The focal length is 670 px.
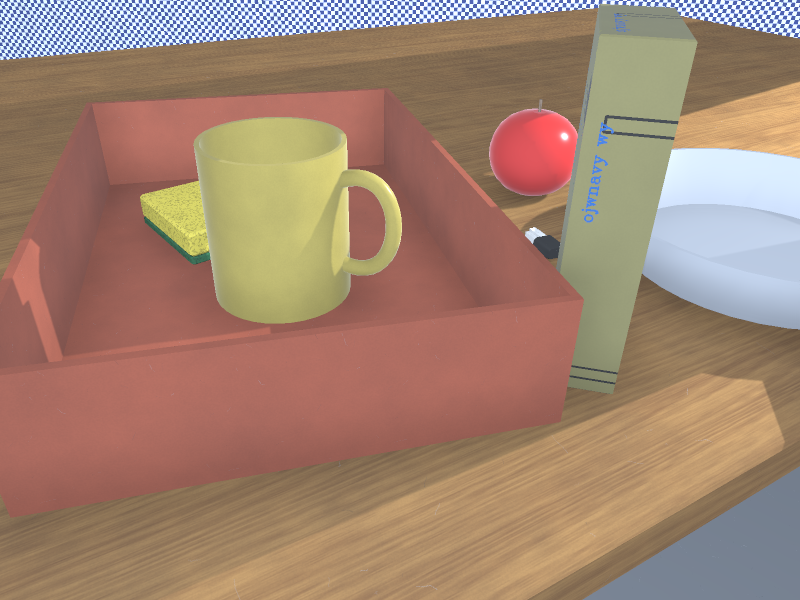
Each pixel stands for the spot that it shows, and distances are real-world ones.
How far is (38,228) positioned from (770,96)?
0.92 metres

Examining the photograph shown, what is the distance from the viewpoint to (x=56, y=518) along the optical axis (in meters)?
0.29

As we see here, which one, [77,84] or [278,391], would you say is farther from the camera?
[77,84]

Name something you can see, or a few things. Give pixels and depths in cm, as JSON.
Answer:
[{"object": "box", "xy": [620, 174], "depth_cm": 30.3}]

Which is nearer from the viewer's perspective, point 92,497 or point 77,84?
point 92,497

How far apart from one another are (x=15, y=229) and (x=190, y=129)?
0.538 ft

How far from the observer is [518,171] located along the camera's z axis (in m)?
0.56

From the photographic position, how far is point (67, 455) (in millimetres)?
279

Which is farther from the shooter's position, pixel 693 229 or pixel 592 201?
pixel 693 229

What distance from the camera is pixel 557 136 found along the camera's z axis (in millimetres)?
552

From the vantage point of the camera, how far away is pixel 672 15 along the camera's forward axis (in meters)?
0.32

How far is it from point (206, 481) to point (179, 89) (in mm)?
708

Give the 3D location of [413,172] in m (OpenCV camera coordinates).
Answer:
(0.011, -0.105, 0.550)

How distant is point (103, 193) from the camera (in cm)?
56.0

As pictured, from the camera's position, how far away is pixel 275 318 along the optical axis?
412 mm

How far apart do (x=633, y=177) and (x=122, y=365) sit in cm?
23.3

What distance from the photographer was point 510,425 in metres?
0.34

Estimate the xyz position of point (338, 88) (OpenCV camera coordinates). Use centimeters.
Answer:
(-8.3, -28.5, 90.0)
